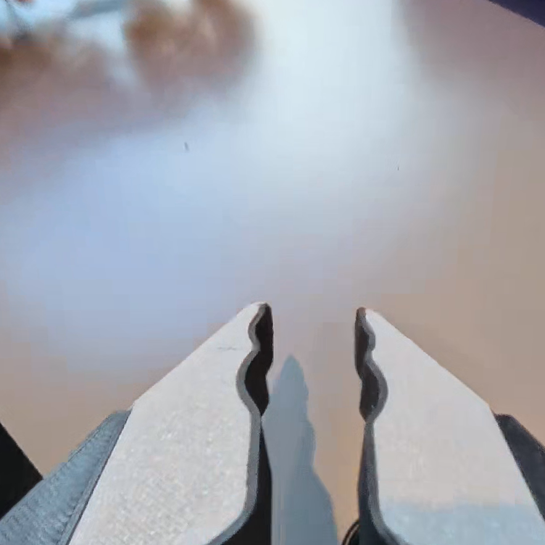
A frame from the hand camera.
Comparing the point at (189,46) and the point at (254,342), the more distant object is the point at (189,46).
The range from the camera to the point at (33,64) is 37.0 centimeters.
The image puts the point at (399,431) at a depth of 8.5 centimeters.
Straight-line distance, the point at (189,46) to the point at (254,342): 25.4 centimeters.
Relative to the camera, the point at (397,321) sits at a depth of 17.7 centimeters.
